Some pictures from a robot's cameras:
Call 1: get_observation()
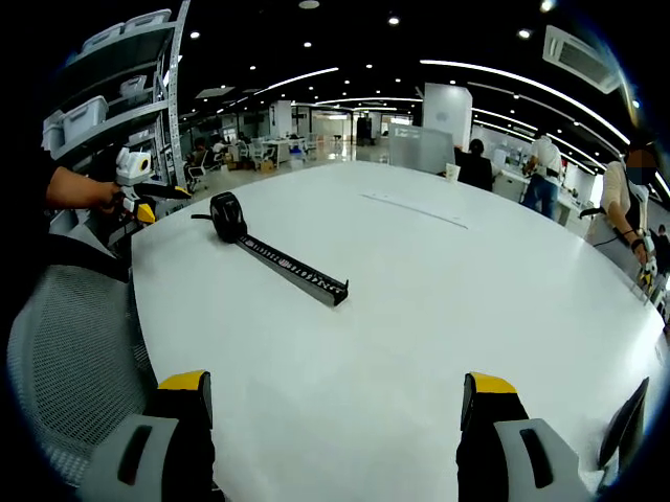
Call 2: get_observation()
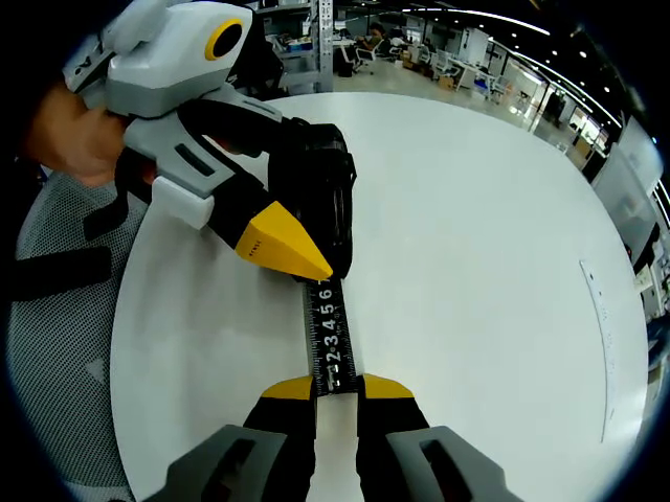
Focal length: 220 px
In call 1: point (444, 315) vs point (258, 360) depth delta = 4.3 cm
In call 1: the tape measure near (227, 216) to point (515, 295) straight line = 48.2 cm
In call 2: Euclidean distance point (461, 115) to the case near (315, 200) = 43.4 cm
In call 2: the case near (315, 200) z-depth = 11.4 cm
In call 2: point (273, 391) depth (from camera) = 8.0 cm
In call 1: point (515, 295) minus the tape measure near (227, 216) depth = -10.5 cm
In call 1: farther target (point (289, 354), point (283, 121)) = point (283, 121)
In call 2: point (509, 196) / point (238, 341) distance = 31.8 cm
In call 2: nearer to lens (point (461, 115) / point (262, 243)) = point (262, 243)
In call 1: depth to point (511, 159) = 317.4 cm
